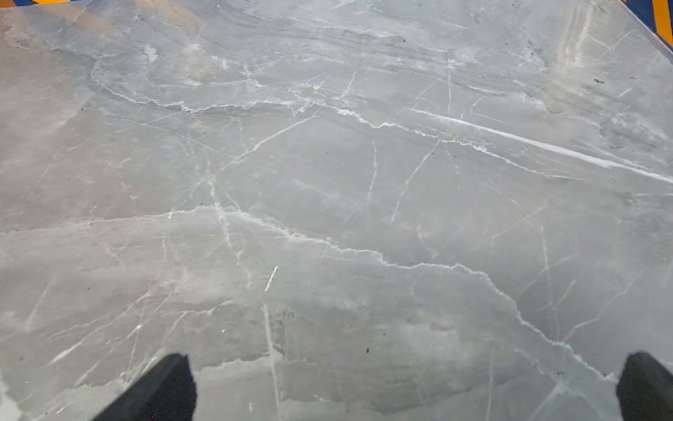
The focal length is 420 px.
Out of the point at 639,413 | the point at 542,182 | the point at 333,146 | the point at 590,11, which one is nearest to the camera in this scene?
the point at 639,413

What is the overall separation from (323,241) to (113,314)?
95mm

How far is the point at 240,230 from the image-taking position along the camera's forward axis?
0.234 meters

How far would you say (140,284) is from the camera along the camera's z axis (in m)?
0.226

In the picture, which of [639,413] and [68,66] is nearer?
[639,413]

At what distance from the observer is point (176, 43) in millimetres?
345

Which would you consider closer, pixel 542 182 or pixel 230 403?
pixel 230 403

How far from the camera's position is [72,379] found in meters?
0.206

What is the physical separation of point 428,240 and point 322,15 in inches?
8.74

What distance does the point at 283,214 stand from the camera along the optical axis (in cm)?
23.5

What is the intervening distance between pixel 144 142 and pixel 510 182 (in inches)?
8.74

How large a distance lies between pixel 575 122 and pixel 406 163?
0.110 m

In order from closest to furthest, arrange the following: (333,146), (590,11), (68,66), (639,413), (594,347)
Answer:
(639,413), (594,347), (333,146), (590,11), (68,66)

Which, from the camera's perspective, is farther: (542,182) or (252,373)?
(542,182)

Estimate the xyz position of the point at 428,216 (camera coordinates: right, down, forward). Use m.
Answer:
(0.049, 0.002, 0.219)

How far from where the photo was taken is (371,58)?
30.1 cm

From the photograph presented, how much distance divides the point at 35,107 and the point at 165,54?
3.39 inches

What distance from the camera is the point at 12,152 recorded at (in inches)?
11.57

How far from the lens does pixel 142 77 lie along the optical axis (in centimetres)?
32.3

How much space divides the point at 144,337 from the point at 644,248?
9.11 inches

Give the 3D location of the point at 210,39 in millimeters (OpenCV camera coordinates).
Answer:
(-98, -128, 342)

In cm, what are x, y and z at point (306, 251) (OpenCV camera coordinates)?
(-1.3, 1.7, 22.0)

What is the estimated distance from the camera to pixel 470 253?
0.203 m
